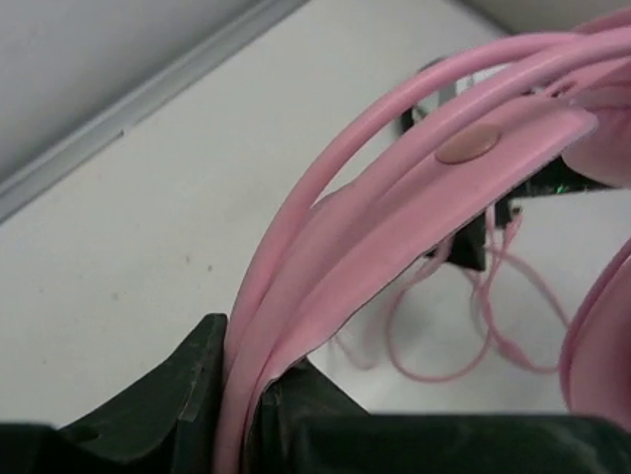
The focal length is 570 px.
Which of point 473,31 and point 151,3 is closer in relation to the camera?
point 151,3

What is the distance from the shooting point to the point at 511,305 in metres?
0.66

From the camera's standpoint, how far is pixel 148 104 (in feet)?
2.40

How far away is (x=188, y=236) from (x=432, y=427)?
2.085 feet

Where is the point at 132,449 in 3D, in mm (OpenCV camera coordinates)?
(-20, 24, 61)

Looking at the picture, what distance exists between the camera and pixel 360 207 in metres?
0.11

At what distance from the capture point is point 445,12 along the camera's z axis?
2.793 ft

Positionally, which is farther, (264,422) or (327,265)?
(327,265)

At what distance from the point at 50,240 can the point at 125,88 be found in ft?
0.80

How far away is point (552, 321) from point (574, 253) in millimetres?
93

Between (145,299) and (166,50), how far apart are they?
36.1 centimetres

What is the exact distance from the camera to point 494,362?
628 mm

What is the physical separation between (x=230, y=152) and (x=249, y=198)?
0.07 meters

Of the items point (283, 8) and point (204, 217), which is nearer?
point (204, 217)

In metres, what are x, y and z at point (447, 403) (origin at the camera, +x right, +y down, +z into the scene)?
(0.137, 0.174, 0.602)

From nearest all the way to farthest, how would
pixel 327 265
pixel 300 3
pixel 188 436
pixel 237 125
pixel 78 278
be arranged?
1. pixel 188 436
2. pixel 327 265
3. pixel 78 278
4. pixel 237 125
5. pixel 300 3

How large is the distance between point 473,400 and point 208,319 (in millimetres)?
531

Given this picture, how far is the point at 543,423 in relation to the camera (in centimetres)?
3.5

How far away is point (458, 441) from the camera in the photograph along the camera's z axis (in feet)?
0.11

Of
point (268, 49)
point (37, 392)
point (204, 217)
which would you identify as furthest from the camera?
point (268, 49)

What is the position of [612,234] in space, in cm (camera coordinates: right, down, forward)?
(35.3, -0.2, 71.1)

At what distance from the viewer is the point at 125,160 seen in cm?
68.5

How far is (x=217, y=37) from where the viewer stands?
79.7 centimetres
